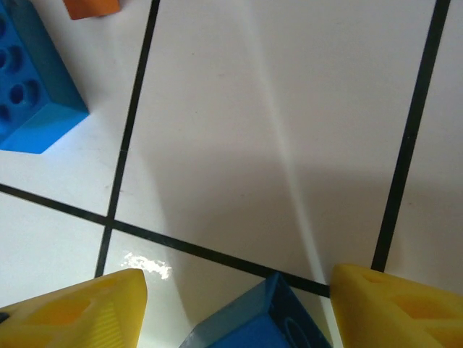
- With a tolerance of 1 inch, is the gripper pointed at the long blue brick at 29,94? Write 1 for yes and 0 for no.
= 0
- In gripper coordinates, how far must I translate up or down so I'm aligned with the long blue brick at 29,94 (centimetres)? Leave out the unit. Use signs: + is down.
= -5.4
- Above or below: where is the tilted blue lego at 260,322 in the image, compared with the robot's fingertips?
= below
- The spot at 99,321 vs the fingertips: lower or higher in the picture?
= lower
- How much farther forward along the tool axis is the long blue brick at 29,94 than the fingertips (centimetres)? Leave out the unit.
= 3.5
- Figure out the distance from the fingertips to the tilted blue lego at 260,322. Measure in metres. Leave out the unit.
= 0.025
